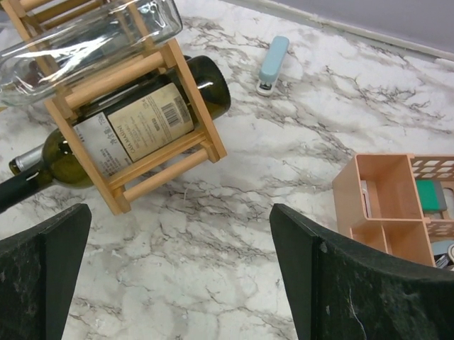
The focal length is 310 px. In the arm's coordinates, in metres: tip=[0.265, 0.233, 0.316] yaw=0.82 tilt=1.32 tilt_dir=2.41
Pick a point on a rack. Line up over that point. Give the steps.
Rack: pixel (123, 71)
Where the gripper would land: (209, 280)
Gap right in the image ~ -0.063 m
Gap up in the image ~ 0.155 m
Image right, in the arm's axes = (cos(yaw), sin(yaw)) = (cos(0.82), sin(0.82)) = (0.682, 0.731)
Image up, in the arm's axes = (-sin(yaw), cos(yaw)) = (-0.731, 0.682)
Move = gap right * image right + gap up * image up = -0.063 * (0.682, 0.731) + 0.155 * (-0.731, 0.682) = (-0.156, 0.060) m
Goal = tip + move = (0.265, 0.233) + (-0.156, 0.060) = (0.109, 0.293) m
Length of the move = sqrt((-0.156)**2 + 0.060**2) = 0.167 m
Already lined up (within 0.02 m)? 0.167 >= 0.02, so no
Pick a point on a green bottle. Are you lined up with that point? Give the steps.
Green bottle: pixel (134, 131)
Where the gripper would land: (209, 280)
Gap right in the image ~ -0.065 m
Gap up in the image ~ 0.127 m
Image right, in the arm's axes = (cos(yaw), sin(yaw)) = (cos(0.82), sin(0.82)) = (0.682, 0.731)
Image up, in the arm's axes = (-sin(yaw), cos(yaw)) = (-0.731, 0.682)
Move = gap right * image right + gap up * image up = -0.065 * (0.682, 0.731) + 0.127 * (-0.731, 0.682) = (-0.137, 0.039) m
Goal = tip + move = (0.265, 0.233) + (-0.137, 0.039) = (0.128, 0.272) m
Length of the move = sqrt((-0.137)**2 + 0.039**2) = 0.142 m
Lined up (within 0.02 m)? 0.142 >= 0.02, so no
